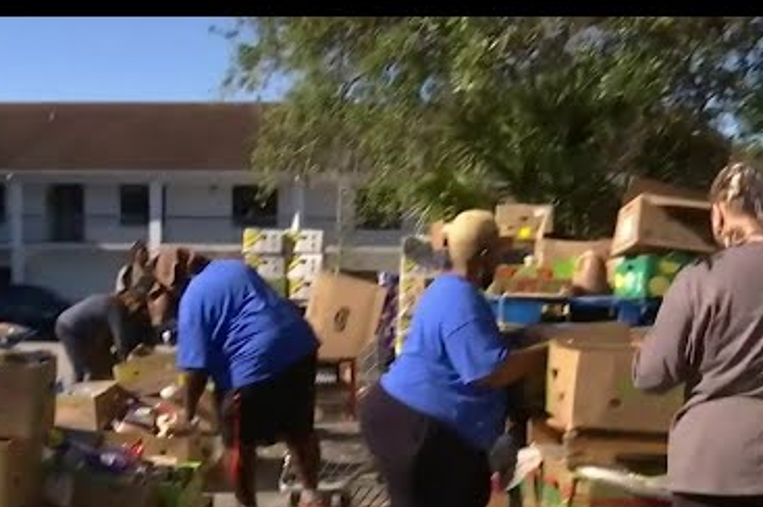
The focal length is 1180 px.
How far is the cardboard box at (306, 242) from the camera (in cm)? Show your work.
Edge pixels: (289, 237), (324, 237)
Real span ≈ 32.8 cm
Span in the image = 324 - 289 = 35 px
Distance = focal length × real span / span in the image = 1180 × 32.8 / 35 = 1105.8 cm
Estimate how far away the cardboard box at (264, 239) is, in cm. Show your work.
Edge pixels: (241, 239), (285, 242)
Real span ≈ 39.3 cm
Span in the image = √((285 - 241)² + (242 - 239)²) = 44 px
Distance = focal length × real span / span in the image = 1180 × 39.3 / 44 = 1054.0 cm
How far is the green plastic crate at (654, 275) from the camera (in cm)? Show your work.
Edge pixels: (614, 261), (696, 257)
Real span ≈ 39.2 cm
Span in the image = √((696 - 614)² + (261 - 257)²) = 82 px
Distance = focal length × real span / span in the image = 1180 × 39.2 / 82 = 564.1 cm
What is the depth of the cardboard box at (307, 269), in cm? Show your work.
Edge pixels: (287, 267), (322, 267)
Real span ≈ 32.5 cm
Span in the image = 322 - 287 = 35 px
Distance = focal length × real span / span in the image = 1180 × 32.5 / 35 = 1095.7 cm
